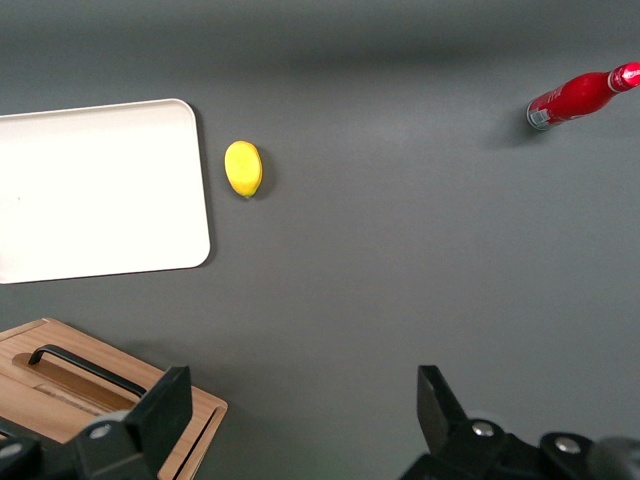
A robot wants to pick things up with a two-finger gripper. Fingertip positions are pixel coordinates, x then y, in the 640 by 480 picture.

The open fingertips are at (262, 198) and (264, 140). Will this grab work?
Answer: No

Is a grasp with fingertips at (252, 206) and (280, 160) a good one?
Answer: No

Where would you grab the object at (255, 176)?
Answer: [[224, 173], [270, 165]]

